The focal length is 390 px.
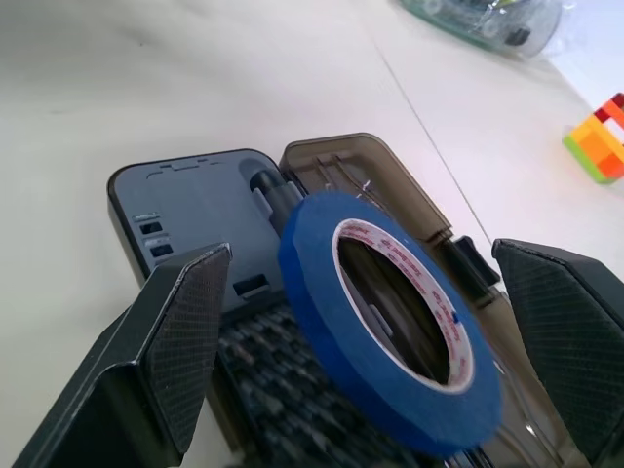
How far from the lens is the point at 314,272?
128mm

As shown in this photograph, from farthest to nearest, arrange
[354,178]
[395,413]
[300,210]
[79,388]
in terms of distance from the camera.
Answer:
[354,178]
[300,210]
[395,413]
[79,388]

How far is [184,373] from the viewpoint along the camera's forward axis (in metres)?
0.070

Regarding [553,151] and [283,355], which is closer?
[283,355]

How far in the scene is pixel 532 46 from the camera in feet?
1.873

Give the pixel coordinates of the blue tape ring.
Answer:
(390, 312)

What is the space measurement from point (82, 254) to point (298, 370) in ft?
0.298

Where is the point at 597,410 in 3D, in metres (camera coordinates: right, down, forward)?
(0.049, 0.030, 0.064)

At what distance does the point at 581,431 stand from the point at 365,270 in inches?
4.42

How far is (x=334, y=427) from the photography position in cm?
12.4

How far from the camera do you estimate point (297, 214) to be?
0.484ft

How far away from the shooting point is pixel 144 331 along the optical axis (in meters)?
0.060

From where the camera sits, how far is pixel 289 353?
13.5cm

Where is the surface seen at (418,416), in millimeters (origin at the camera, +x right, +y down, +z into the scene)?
(32, 53, 111)

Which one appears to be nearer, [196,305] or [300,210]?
[196,305]

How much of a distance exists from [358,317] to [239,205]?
0.257 ft

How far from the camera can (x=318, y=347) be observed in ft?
0.386
